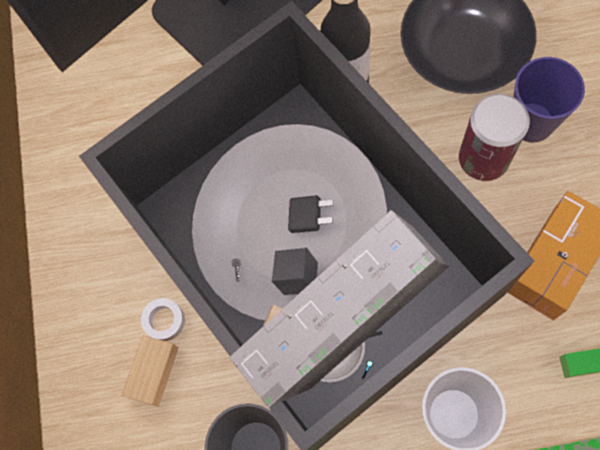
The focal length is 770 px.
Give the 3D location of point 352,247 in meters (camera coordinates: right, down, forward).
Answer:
(0.050, 0.022, 0.724)

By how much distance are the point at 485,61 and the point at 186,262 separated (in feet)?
1.567

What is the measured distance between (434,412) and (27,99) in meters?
0.685

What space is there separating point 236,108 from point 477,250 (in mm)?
349

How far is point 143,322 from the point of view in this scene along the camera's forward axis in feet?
3.097

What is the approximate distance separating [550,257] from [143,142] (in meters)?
0.486

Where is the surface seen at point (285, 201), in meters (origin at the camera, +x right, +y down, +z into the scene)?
(-0.018, -0.030, 0.953)

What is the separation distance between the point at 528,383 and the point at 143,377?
453 mm

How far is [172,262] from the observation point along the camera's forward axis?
0.805 metres

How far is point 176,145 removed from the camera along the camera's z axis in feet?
3.116

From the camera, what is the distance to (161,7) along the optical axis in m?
1.085

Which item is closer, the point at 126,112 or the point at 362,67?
the point at 362,67

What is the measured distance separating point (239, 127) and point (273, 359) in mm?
392

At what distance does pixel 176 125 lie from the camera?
2.985 ft

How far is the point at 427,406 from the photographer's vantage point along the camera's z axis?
845 mm

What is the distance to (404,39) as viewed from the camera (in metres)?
1.012

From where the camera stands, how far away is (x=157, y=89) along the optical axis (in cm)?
105.9

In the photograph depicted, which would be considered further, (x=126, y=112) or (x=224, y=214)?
(x=126, y=112)

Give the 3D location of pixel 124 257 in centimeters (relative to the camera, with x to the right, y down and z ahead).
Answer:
(-22.6, 4.2, 99.0)

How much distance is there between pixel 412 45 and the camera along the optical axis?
1026mm
